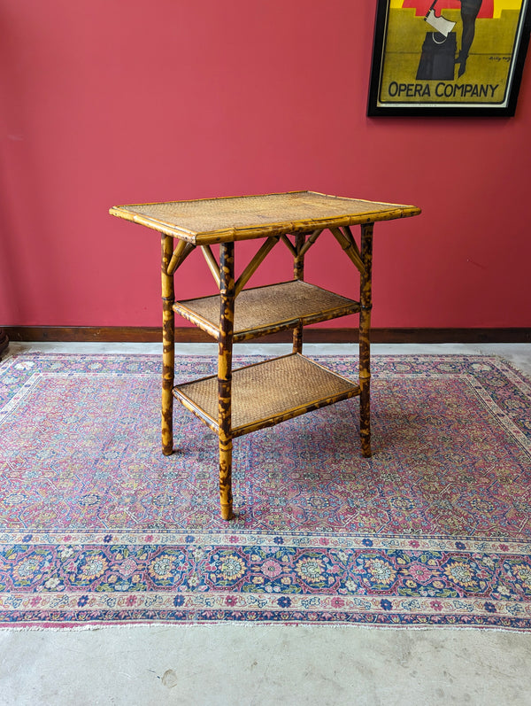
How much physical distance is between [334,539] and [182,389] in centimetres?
81

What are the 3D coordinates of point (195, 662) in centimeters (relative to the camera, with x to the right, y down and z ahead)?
(-18, 80, 131)

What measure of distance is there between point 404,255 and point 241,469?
69.6 inches

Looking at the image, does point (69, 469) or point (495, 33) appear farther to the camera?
point (495, 33)

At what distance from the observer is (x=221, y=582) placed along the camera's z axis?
60.5 inches

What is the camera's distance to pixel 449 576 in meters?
1.57

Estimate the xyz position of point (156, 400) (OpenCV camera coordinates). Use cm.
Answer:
(-55, 24, 255)

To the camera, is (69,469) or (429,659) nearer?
(429,659)

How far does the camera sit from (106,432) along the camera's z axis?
7.50 ft

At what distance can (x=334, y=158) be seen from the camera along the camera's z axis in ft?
9.62

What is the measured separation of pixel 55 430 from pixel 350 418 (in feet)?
4.45

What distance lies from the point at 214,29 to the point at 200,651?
283 cm

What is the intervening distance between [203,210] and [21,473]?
1.25 meters

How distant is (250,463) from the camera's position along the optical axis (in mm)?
2104

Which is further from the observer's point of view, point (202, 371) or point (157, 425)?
point (202, 371)

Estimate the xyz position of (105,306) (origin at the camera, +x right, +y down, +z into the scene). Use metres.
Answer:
(-1.00, -0.29, 3.19)

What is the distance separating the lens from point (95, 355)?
304 cm

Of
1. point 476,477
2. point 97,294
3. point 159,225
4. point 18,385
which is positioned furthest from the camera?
point 97,294

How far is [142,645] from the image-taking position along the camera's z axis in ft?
4.44

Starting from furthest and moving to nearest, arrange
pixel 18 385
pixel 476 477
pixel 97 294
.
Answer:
pixel 97 294 → pixel 18 385 → pixel 476 477

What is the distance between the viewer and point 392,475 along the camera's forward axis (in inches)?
79.9

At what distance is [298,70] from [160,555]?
2.52 m

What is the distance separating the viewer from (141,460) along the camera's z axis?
211 centimetres
